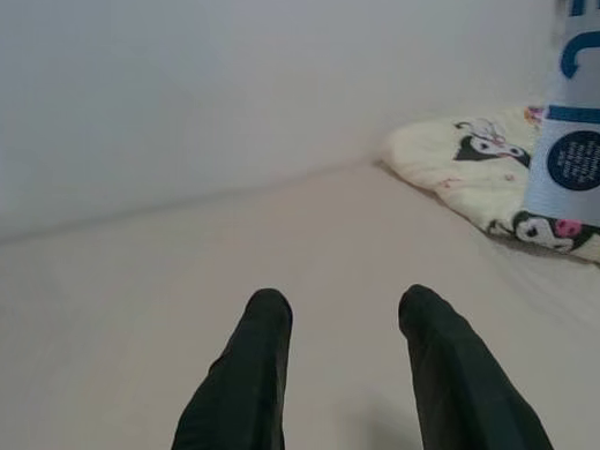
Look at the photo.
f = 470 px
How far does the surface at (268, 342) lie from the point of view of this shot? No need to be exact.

3 inches.

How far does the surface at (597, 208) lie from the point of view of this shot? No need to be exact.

11 inches.

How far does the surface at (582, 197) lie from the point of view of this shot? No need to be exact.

11 inches.

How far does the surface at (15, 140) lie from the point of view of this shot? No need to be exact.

35 inches.

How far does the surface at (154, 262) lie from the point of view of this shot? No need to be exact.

33 inches.

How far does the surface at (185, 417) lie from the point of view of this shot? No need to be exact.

3 inches.

